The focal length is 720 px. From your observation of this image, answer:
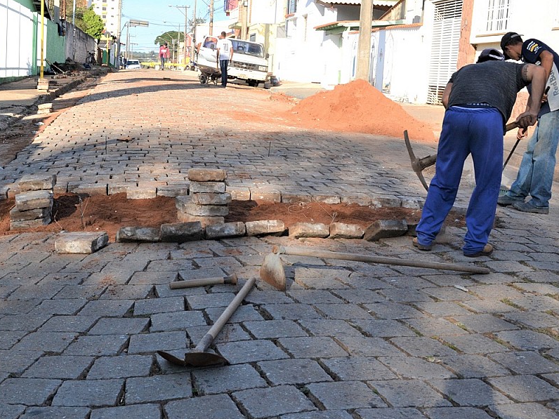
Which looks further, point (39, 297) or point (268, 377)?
point (39, 297)

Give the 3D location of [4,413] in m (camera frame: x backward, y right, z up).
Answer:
(-2.59, -1.02, -0.75)

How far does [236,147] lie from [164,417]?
7.14 metres

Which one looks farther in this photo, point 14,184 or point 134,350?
point 14,184

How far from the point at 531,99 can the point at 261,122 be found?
857cm

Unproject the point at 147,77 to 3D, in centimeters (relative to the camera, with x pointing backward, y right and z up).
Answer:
(-3353, -617, 618)

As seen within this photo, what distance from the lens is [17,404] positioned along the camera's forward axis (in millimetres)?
2655

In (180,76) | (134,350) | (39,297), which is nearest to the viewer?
(134,350)

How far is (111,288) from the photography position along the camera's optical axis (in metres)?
3.99

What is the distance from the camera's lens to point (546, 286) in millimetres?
4394

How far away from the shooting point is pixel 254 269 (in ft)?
14.3

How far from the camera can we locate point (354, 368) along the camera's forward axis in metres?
3.04

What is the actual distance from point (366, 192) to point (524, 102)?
9.21 m

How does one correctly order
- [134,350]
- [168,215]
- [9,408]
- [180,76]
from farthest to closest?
[180,76], [168,215], [134,350], [9,408]

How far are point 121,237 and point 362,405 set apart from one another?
255 centimetres

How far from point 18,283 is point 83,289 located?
42 centimetres

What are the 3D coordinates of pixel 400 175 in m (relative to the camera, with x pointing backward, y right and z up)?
(-8.38, 1.40, 0.39)

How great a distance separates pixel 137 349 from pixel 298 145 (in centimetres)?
737

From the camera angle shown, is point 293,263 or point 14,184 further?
point 14,184

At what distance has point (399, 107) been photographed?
579 inches

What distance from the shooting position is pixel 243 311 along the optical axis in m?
3.66

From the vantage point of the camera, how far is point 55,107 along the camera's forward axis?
16424 mm

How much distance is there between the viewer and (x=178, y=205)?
5274 mm
